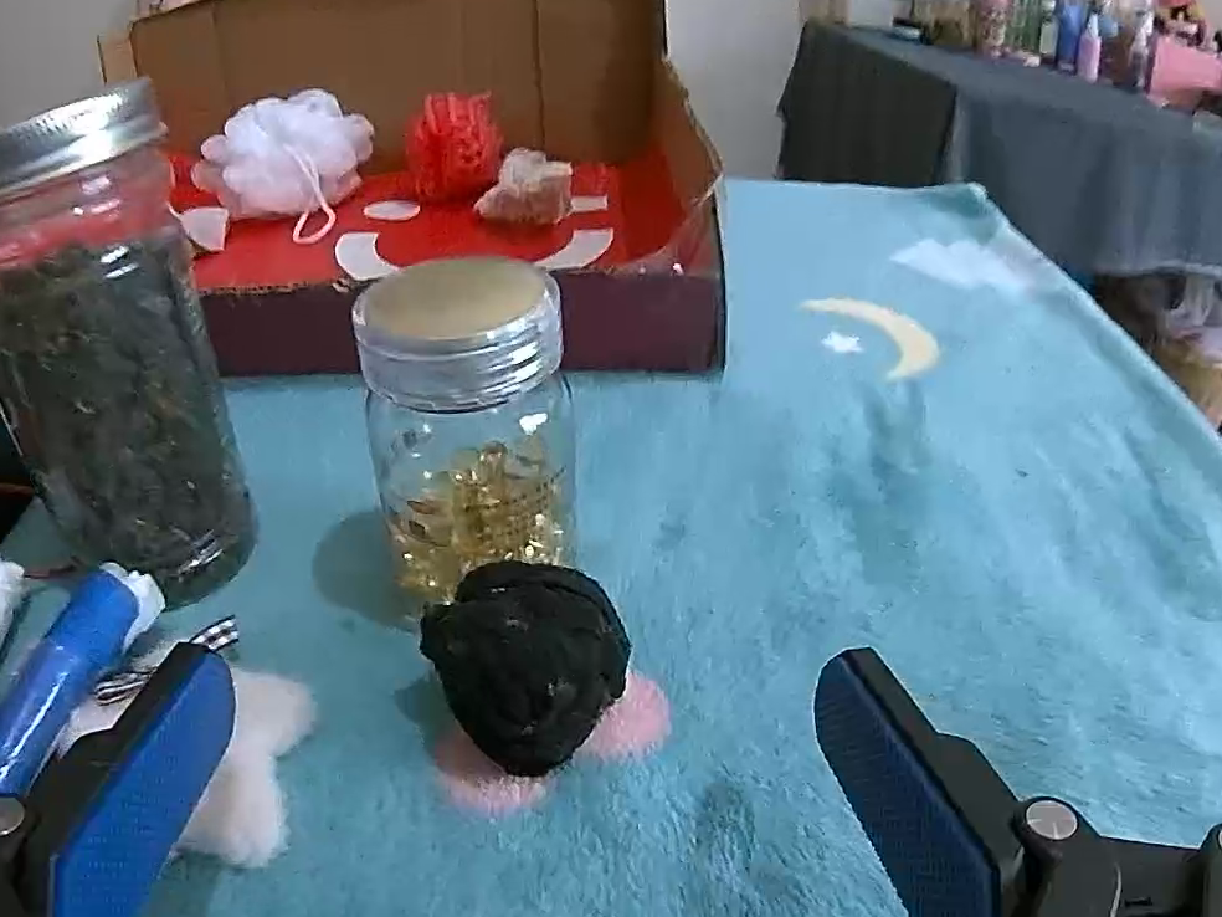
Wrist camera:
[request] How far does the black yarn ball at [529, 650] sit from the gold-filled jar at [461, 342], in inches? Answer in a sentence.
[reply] The distance from the gold-filled jar at [461, 342] to the black yarn ball at [529, 650] is 2.2 inches.
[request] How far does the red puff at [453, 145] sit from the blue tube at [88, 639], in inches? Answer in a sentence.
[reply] The distance from the blue tube at [88, 639] to the red puff at [453, 145] is 12.5 inches.
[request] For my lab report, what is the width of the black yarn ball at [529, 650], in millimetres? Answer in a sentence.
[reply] The black yarn ball at [529, 650] has a width of 38 millimetres.
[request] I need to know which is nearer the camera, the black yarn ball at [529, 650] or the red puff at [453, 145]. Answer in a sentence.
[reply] Of the two, the black yarn ball at [529, 650] and the red puff at [453, 145], the one nearest the camera is the black yarn ball.
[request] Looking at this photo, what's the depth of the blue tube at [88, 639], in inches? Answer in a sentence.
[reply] The z-distance from the camera to the blue tube at [88, 639] is 5.9 inches.
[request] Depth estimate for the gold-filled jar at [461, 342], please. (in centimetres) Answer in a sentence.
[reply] From where the picture was taken, the gold-filled jar at [461, 342] is about 13.4 centimetres away.
